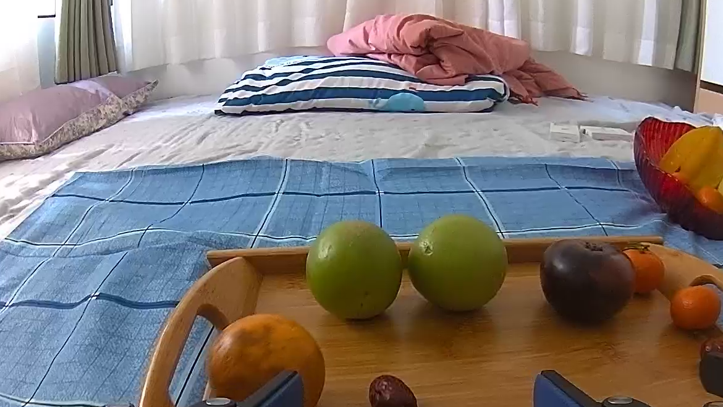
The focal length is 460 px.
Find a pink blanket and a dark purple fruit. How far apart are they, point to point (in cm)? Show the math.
Pink blanket: pixel (442, 52), depth ≈ 100.6 cm
Dark purple fruit: pixel (586, 281), depth ≈ 26.7 cm
Gap across the image ≈ 51.3 cm
Depth gap = 100.6 - 26.7 = 73.9 cm
Distance = sqrt(gap across the image^2 + depth gap^2) = sqrt(51.3^2 + 73.9^2) = 90.0 cm
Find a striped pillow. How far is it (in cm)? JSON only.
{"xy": [288, 83], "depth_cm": 101.0}
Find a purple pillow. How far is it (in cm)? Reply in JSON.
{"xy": [38, 122], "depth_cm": 79.6}
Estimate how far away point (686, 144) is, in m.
0.485
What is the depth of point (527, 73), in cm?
137.7
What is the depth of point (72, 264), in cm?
32.4
